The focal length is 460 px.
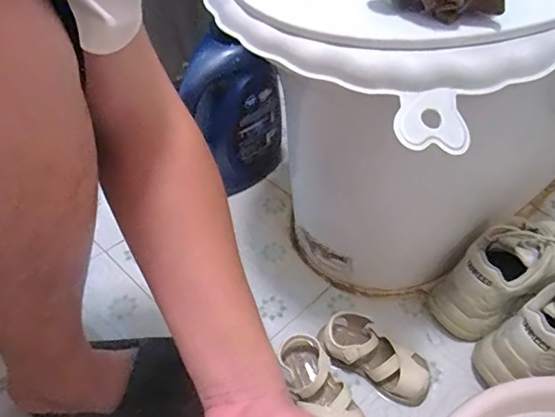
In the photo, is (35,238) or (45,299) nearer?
(35,238)

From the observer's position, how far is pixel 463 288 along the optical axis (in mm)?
601

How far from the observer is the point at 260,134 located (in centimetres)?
79.0

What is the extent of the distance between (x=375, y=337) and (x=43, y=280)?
1.340 feet

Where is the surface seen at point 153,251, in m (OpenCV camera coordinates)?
(-0.092, 0.033, 0.356)

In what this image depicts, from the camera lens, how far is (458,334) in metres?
0.621

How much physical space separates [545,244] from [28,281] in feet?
2.015

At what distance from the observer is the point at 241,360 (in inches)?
13.56

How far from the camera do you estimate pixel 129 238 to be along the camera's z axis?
37.4 cm

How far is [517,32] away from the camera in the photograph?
35.5 cm

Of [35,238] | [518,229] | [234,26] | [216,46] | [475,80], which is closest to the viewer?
[35,238]

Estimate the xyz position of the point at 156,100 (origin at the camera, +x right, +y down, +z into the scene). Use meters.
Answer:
(-0.088, -0.079, 0.356)

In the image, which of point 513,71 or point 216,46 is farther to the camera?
point 216,46

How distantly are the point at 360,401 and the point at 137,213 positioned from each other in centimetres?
39.5

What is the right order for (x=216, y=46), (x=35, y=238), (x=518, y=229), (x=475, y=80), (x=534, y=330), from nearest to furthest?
(x=35, y=238), (x=475, y=80), (x=534, y=330), (x=518, y=229), (x=216, y=46)

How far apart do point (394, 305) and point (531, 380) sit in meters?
0.246

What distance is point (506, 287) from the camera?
0.574 meters

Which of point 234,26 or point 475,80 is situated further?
point 234,26

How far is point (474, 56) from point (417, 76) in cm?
4.8

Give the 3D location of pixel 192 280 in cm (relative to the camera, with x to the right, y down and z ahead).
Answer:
(-6.3, 5.4, 35.2)

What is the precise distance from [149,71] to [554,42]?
317mm

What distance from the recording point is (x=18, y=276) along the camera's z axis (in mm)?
333

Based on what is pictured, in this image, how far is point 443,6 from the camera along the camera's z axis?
341 mm
